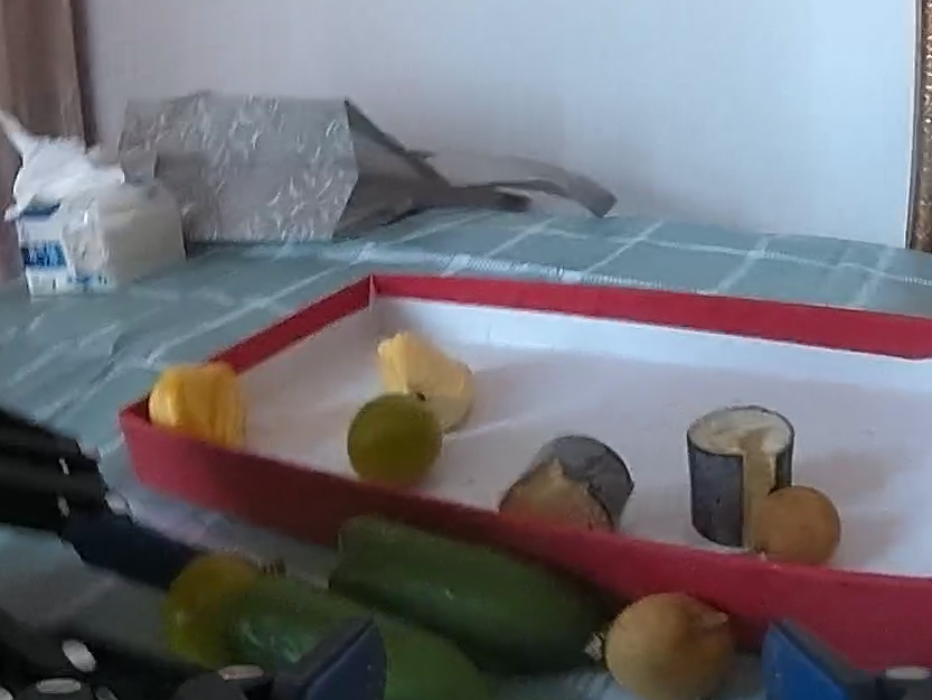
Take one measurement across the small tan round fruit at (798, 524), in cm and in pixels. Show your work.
Actual size ≈ 2.7 cm
Opposite edges: (753, 519), (840, 529)
Size in the image = sqrt((840 - 753)^2 + (529 - 519)^2) = 88 px
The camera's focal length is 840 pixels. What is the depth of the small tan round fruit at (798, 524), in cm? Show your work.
Distance from the camera = focal length * actual size / size in the image = 840 * 2.7 / 88 = 25.8 cm
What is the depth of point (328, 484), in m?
0.257
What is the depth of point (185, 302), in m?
0.548
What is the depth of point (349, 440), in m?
0.298
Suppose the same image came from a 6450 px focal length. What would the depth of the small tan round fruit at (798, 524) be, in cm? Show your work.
Distance from the camera = focal length * actual size / size in the image = 6450 * 2.7 / 88 = 197.9 cm
